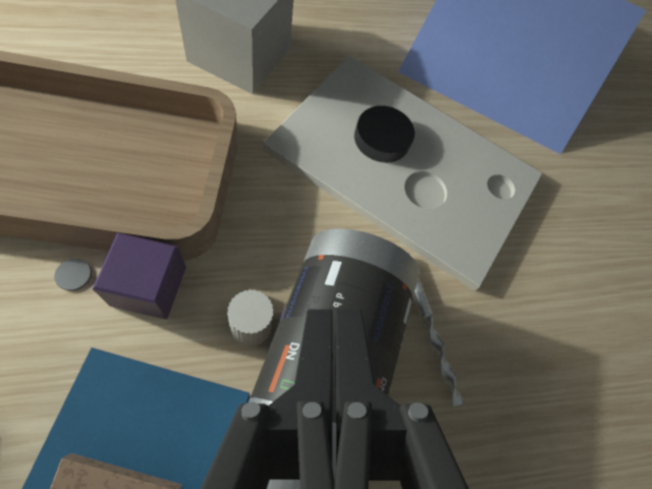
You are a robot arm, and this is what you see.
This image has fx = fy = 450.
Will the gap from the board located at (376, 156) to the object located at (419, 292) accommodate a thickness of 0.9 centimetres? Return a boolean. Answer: False
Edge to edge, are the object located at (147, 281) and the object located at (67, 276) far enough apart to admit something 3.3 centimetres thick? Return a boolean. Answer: False
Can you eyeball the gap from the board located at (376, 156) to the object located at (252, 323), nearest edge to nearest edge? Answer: About 8.6 centimetres
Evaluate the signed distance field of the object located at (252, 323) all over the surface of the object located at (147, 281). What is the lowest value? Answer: About 3.3 centimetres
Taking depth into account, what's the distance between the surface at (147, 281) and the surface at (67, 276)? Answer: About 5.9 centimetres
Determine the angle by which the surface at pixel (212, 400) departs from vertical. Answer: About 90°
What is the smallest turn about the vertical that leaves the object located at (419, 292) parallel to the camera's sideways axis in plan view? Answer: About 74°
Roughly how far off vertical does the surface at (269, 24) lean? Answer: About 0°
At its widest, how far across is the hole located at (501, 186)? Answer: About 2.0 centimetres
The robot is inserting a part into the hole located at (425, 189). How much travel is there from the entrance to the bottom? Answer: About 0.3 centimetres
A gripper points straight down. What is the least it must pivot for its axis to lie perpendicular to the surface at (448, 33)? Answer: About 32°
